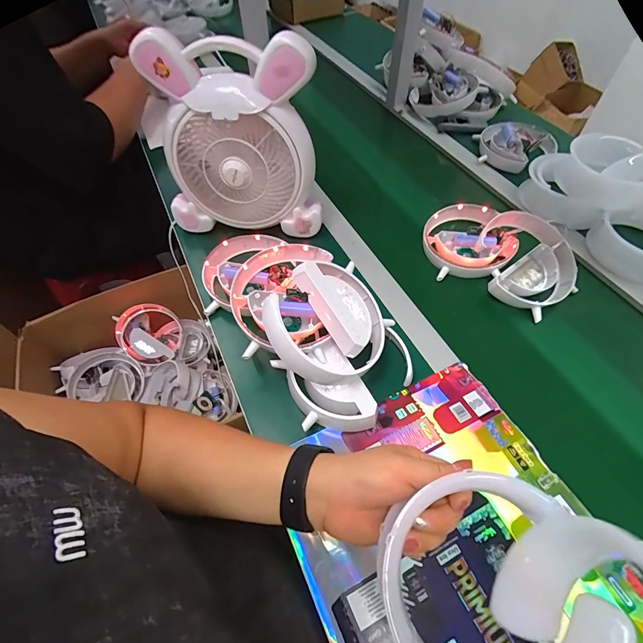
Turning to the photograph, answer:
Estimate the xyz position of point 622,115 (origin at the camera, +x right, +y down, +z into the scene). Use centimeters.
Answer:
(119.9, -82.0, 141.6)

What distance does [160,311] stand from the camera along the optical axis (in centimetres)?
102.6

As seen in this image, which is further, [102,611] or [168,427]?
[168,427]

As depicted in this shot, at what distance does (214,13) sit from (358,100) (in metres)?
1.017

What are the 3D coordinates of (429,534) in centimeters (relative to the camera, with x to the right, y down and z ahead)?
(8.0, 15.7, 26.2)

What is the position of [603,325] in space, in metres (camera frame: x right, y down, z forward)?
(0.523, 0.008, 0.660)

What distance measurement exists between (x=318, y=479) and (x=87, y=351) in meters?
0.984

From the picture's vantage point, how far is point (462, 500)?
0.871 feet

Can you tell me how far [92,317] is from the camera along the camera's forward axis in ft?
3.203

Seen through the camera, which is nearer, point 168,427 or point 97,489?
point 97,489

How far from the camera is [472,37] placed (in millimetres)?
1943

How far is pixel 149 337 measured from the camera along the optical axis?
98.0 cm

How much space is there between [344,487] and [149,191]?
849 mm

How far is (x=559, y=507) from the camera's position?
230mm

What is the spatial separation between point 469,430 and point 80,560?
1.271 ft

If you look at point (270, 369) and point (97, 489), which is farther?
point (270, 369)

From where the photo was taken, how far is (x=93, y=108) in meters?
0.784

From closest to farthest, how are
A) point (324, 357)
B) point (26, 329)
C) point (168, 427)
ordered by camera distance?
point (168, 427) < point (324, 357) < point (26, 329)

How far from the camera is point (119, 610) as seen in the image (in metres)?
0.169

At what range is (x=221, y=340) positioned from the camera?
52.1cm

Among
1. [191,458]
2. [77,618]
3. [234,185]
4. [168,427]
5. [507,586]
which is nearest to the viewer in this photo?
[77,618]

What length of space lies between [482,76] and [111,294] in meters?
1.052

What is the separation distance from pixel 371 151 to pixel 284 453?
2.767 ft
